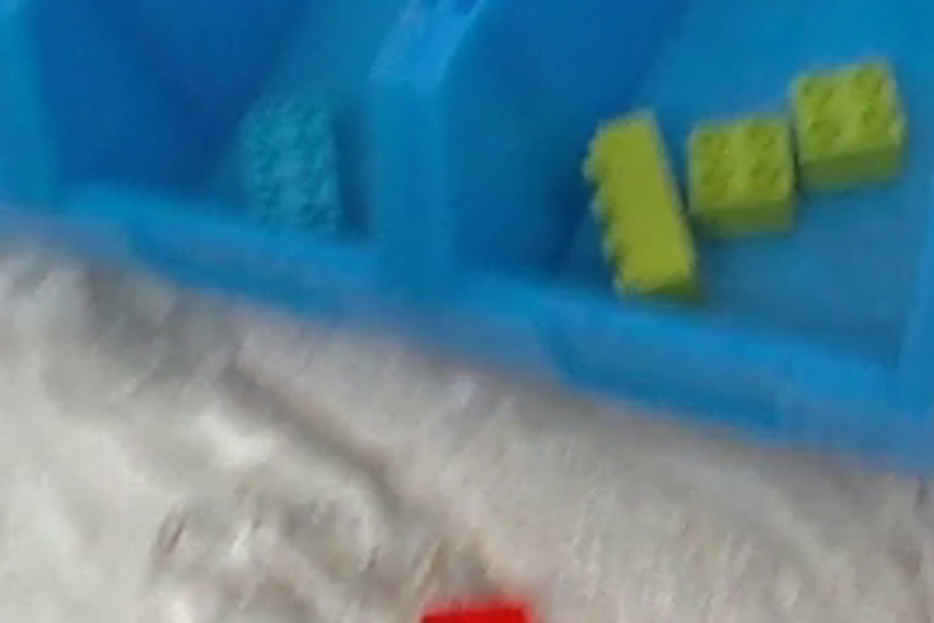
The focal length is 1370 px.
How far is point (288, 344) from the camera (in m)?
0.477
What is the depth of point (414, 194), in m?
0.383
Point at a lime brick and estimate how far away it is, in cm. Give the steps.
Position in the image: (851, 117)
Opposite edges: (846, 66), (855, 185)
Size in the image = √((855 − 846)² + (185 − 66)²) = 119 px
Real size ≈ 3.9 cm
Distance = focal length × real size ÷ size in the image = 1370 × 3.9 ÷ 119 = 44.9 cm
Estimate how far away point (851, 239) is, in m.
0.435
